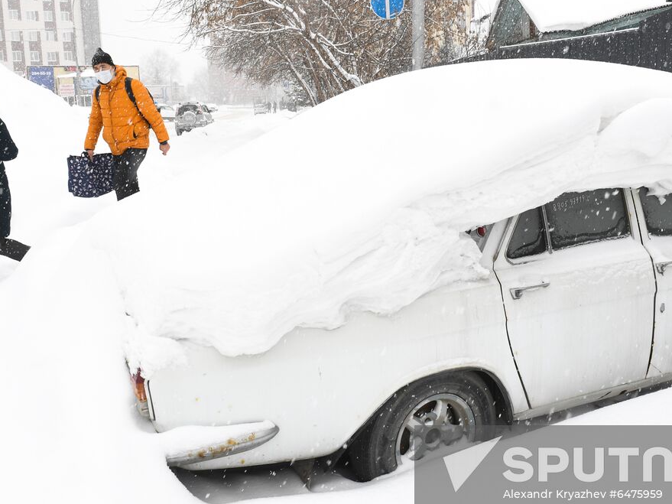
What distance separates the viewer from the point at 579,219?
3.07m

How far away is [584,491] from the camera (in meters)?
2.33

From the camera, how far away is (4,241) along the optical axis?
556 centimetres

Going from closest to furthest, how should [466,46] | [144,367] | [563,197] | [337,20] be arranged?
1. [144,367]
2. [563,197]
3. [337,20]
4. [466,46]

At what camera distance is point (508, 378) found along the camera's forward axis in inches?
113

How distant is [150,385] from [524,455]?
1419mm

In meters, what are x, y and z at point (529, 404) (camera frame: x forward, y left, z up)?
(2.95, -0.86, -0.67)

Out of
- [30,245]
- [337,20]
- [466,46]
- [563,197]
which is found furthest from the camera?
[466,46]

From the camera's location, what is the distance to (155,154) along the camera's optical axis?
14263 mm

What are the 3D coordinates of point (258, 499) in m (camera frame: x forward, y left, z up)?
(2.54, 0.28, -0.91)

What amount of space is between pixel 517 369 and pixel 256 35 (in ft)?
44.4

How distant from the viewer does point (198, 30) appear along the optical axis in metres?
13.4

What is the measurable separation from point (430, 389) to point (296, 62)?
1697cm

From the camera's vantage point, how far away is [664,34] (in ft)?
24.7

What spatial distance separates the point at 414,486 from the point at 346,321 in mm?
643

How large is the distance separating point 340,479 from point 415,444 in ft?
1.15

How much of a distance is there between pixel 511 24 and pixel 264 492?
1092 inches

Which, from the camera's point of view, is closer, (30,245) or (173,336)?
(173,336)

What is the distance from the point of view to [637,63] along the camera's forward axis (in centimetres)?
832

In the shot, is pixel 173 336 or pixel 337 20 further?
pixel 337 20

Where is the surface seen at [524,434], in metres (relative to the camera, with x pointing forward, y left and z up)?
(2.63, -0.75, -0.72)

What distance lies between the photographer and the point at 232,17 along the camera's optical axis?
1287 cm

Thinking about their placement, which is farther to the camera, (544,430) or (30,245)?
(30,245)
